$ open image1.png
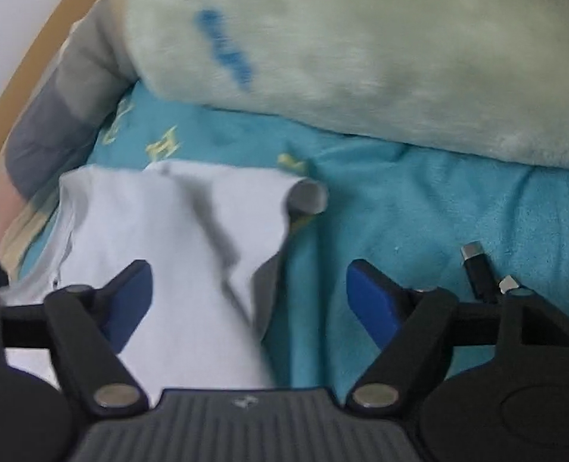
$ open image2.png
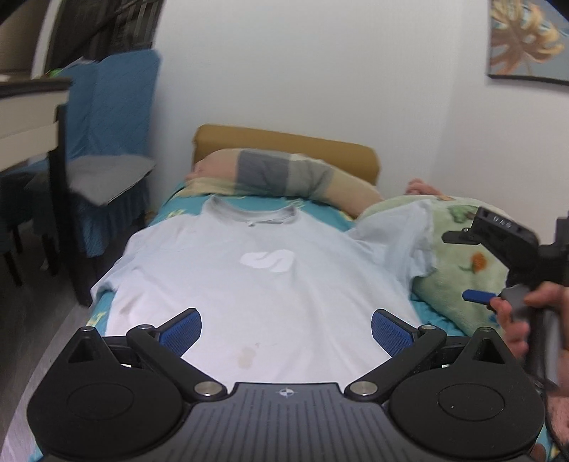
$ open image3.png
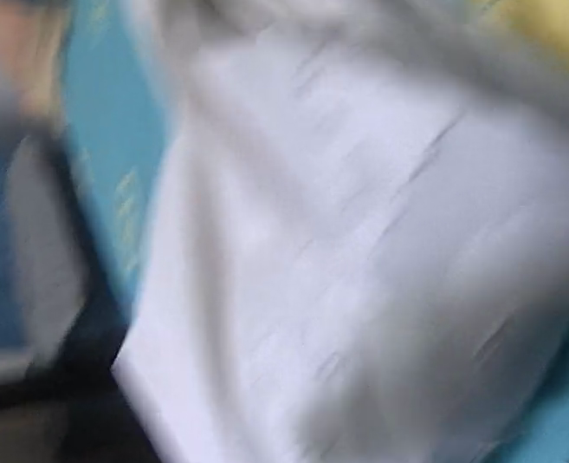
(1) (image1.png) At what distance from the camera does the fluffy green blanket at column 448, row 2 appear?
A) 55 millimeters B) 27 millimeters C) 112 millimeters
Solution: C
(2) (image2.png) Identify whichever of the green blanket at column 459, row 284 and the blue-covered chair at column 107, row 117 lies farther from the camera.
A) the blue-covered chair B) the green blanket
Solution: A
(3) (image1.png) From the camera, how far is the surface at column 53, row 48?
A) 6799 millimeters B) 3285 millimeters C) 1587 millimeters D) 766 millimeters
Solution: D
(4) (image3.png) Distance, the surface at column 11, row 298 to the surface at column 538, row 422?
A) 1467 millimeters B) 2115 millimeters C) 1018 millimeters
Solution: A
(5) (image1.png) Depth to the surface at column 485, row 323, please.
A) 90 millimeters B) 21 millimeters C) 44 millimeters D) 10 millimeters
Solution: A
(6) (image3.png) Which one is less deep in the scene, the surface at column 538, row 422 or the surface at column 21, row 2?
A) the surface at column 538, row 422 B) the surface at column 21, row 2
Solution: A
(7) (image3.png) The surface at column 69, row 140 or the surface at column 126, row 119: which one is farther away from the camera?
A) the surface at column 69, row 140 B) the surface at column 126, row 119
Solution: A
